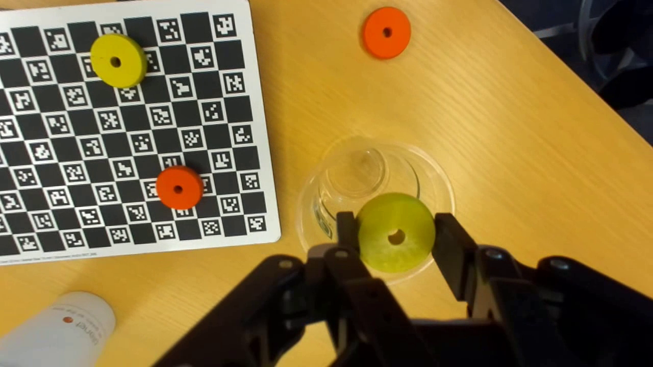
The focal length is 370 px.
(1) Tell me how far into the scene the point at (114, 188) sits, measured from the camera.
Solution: 31.1 cm
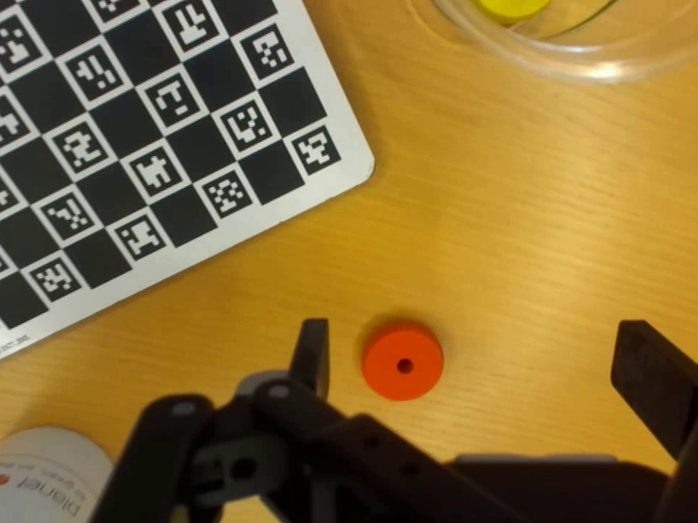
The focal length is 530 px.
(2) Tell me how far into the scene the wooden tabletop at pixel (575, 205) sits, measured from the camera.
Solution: 23.1 cm
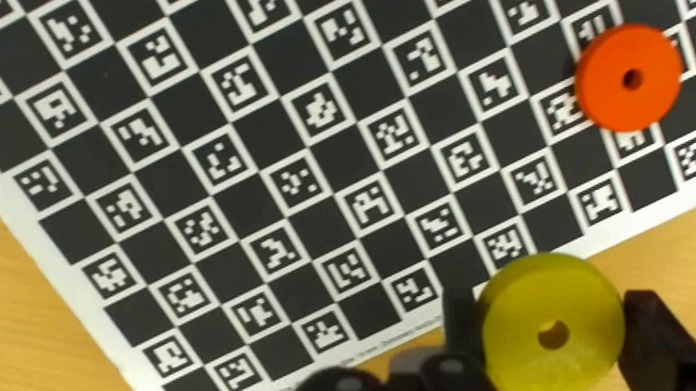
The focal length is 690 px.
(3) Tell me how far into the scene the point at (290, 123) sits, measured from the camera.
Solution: 25.3 cm
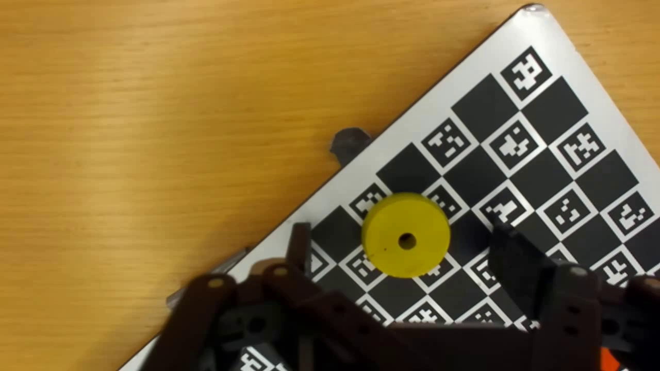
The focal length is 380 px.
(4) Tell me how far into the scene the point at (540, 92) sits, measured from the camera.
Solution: 15.1 cm
